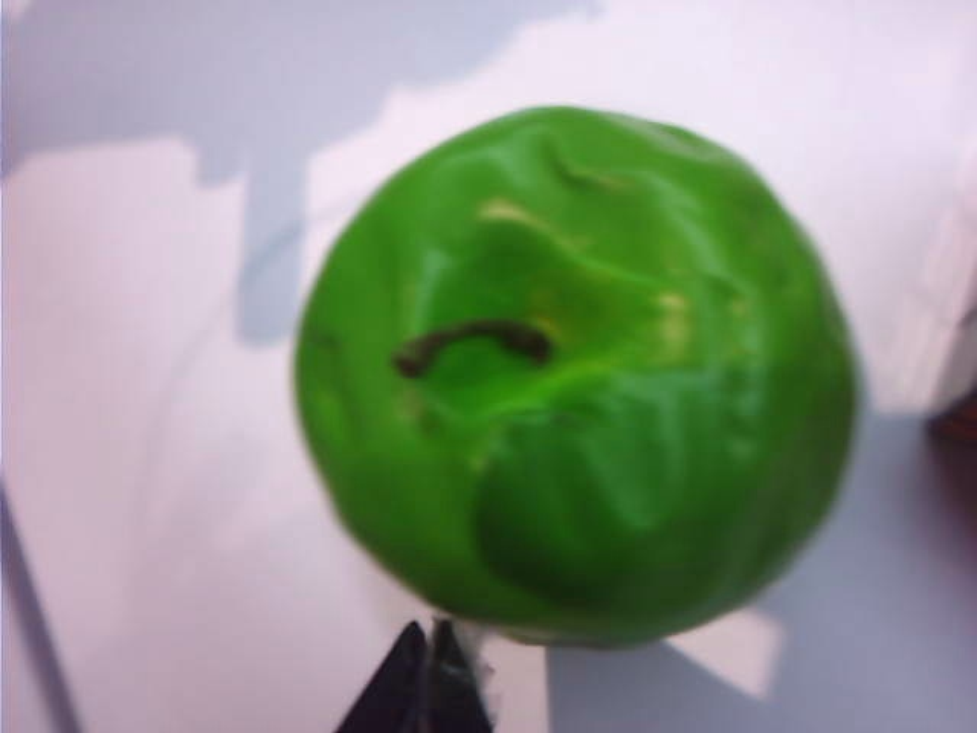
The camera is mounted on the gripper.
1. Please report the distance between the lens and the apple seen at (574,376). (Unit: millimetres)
~77 mm
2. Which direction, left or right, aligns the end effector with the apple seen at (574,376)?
right
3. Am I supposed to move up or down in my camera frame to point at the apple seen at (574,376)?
up
